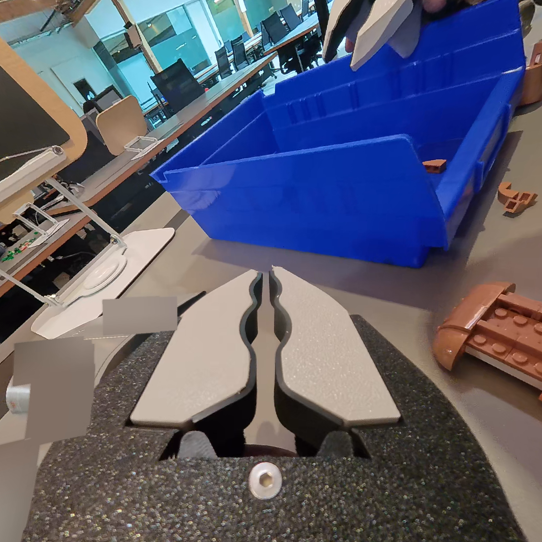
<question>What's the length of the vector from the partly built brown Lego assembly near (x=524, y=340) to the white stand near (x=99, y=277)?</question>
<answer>478 mm.</answer>
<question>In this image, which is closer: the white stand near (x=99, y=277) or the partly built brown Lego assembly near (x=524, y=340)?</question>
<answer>The partly built brown Lego assembly.</answer>
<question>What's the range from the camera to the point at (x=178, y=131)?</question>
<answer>1956 mm.</answer>
